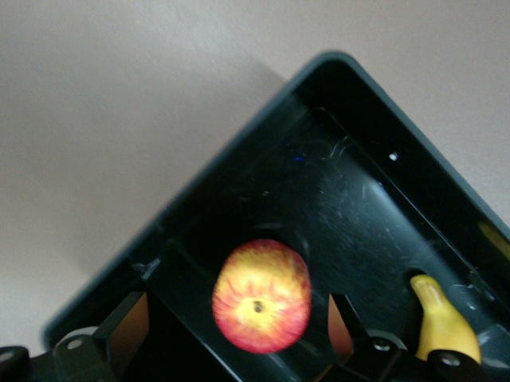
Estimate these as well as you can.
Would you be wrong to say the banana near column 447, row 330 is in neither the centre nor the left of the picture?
no
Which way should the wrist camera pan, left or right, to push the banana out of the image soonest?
left
